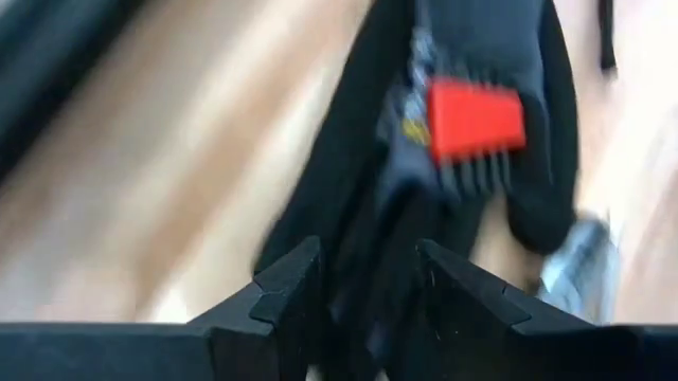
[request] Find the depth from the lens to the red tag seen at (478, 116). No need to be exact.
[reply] Approx. 125 mm
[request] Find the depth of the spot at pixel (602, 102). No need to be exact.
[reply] Approx. 157 mm
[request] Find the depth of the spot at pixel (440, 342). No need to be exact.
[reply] Approx. 88 mm
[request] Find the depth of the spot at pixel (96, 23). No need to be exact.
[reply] Approx. 104 mm
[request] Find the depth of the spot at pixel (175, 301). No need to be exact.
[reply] Approx. 115 mm
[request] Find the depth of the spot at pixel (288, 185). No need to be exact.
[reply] Approx. 124 mm
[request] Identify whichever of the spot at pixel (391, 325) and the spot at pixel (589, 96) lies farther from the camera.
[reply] The spot at pixel (589, 96)
